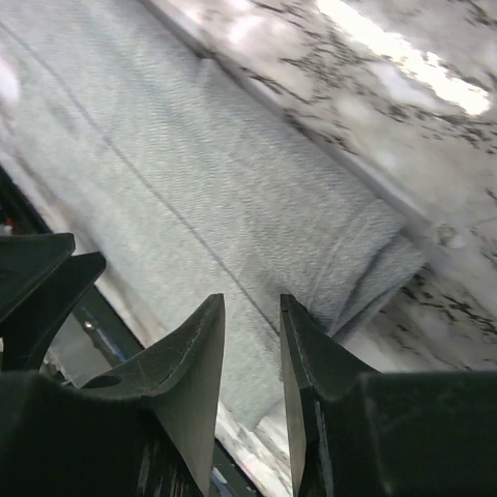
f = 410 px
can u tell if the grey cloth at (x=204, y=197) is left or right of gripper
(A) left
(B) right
(A) left
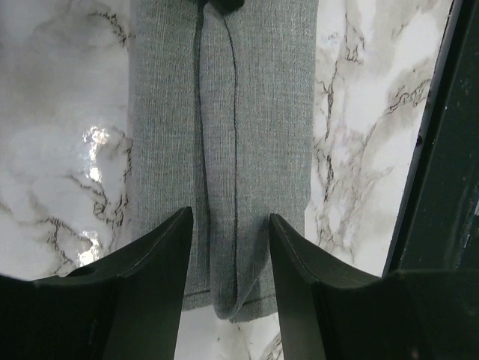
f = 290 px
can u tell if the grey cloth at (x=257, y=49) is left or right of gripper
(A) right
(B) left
(A) right
